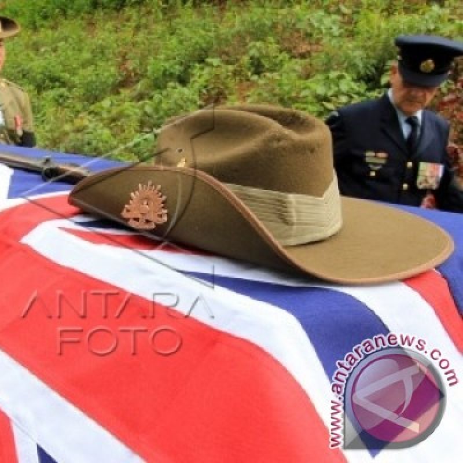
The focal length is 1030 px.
gripper aperture needed for the rising sun badge seen at (146, 208) (centimetres)? Reply in plain English. Answer: My estimate is 4.3 cm.
Report the depth value at the rising sun badge seen at (146, 208). In centimetres, please. Reply in plain English. Answer: Close to 91.0 cm.
The khaki slouch hat seen at (261, 201) is how far from the camera (centimetres)? Reply in plain English. Answer: 86.6 cm, roughly.
